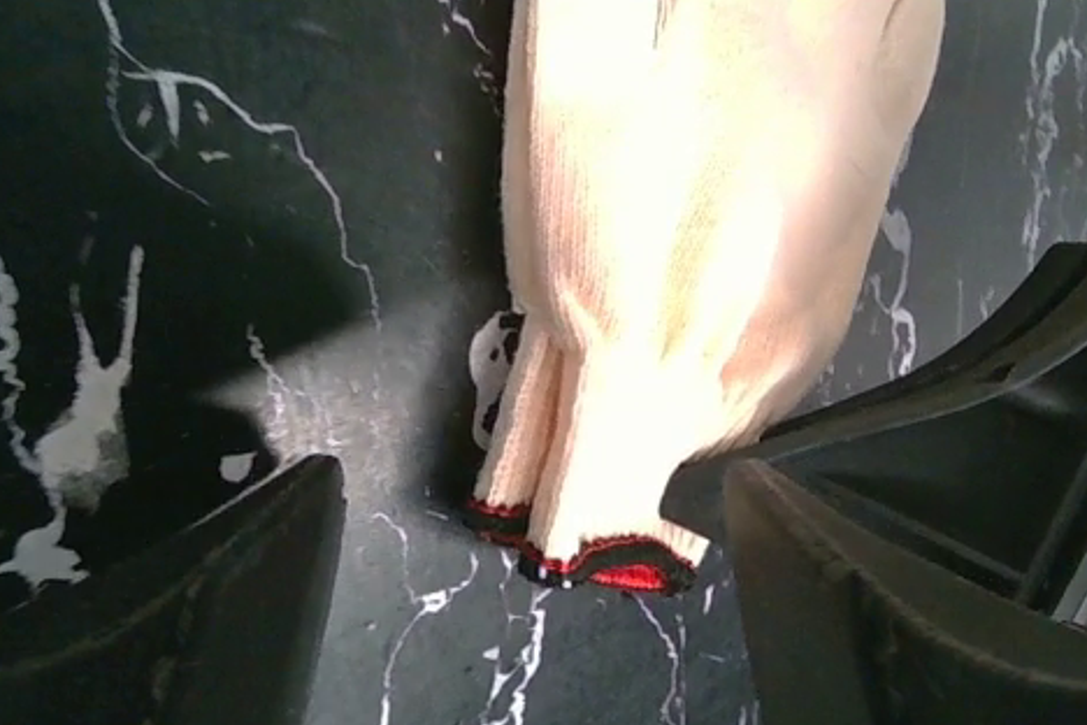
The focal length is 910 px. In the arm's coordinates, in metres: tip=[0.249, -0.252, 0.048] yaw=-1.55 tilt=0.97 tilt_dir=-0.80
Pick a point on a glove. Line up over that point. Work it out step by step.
Glove: at (732, 145)
Where the gripper would land: (404, 429)
Gap right in the image ≈ 0.074 m
Gap up in the image ≈ 0.050 m
Image right, in the arm's axes = (cos(yaw), sin(yaw)) = (cos(-1.55), sin(-1.55)) = (0.021, -1.000)
Image up, in the arm's axes = (-sin(yaw), cos(yaw)) = (1.000, 0.021)
Move = gap right · image right + gap up · image up = 0.074 · (0.021, -1.000) + 0.050 · (1.000, 0.021) = (0.052, -0.073) m
New position = tip + move = (0.249, -0.252) + (0.052, -0.073) = (0.301, -0.325) m
Distance to move = √(0.052² + (-0.073)²) = 0.090 m
Lined up before the move (within 0.02 m)? 0.090 ≥ 0.02, so no
